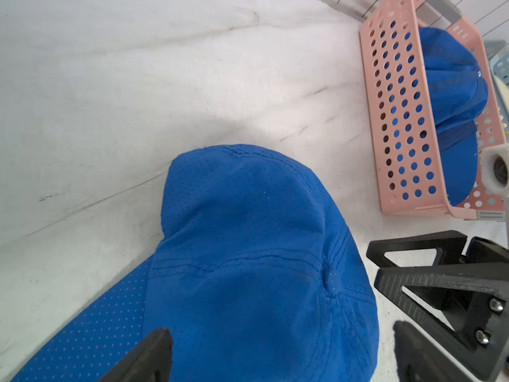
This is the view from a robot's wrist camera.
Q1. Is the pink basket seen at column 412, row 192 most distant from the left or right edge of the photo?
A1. left

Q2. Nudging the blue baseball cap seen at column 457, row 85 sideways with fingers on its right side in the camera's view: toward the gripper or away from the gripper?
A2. toward the gripper

